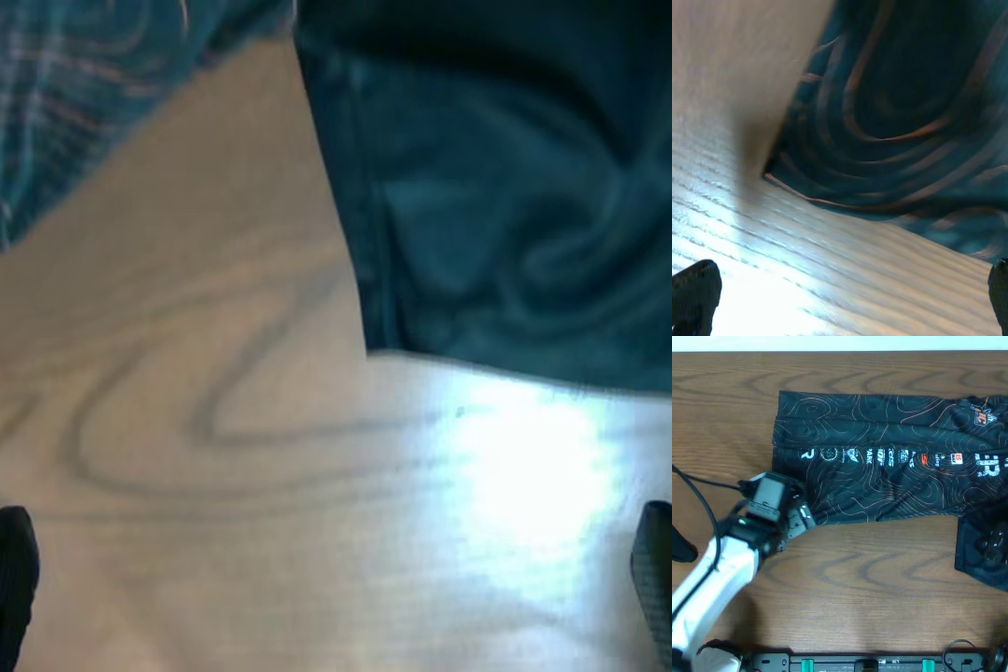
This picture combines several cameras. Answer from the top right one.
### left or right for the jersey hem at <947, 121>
right

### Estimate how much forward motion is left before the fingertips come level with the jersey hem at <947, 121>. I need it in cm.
8.8

